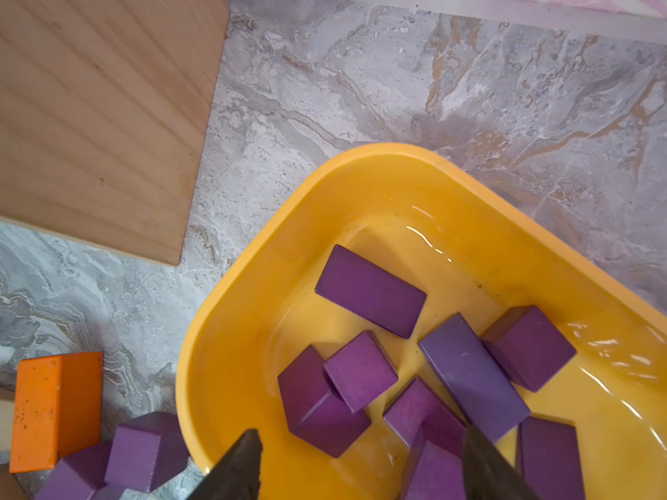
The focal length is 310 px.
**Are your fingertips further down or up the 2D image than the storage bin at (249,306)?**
down

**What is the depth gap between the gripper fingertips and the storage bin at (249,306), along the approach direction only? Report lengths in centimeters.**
7.6

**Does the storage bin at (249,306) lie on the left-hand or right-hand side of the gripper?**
left

